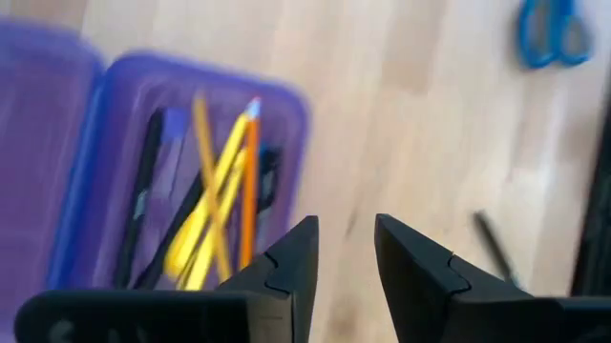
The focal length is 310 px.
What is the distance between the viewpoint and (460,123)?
0.281 metres

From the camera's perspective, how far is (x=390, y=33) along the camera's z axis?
270 millimetres

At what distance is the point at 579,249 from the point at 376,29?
11.54 inches

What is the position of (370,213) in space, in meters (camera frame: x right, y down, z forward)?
(0.054, 0.034, 0.266)

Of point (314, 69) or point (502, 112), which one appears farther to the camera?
point (502, 112)

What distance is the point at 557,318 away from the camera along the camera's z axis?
3.5cm

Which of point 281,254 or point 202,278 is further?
point 202,278

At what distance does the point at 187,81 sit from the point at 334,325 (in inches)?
9.18

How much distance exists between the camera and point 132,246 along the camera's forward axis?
0.760ft

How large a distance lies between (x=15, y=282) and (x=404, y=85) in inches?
13.26

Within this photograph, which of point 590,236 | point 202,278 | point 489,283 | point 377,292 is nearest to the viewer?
point 489,283

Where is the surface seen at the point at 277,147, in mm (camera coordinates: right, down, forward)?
(-25, -23, 252)

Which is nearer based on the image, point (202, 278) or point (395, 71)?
point (202, 278)

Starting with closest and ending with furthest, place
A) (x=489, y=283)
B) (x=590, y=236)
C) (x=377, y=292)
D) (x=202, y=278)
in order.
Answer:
(x=489, y=283), (x=202, y=278), (x=377, y=292), (x=590, y=236)

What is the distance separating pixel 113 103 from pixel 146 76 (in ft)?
0.104

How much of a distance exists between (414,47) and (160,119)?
0.223 m

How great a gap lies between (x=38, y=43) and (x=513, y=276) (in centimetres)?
43.3

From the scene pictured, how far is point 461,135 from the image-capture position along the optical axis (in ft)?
0.922

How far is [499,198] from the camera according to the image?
0.944 feet

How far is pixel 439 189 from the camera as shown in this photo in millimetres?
277

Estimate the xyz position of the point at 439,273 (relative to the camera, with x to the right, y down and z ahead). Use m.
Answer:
(0.027, 0.021, 0.064)

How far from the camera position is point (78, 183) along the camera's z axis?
227 mm

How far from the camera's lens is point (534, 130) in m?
0.295
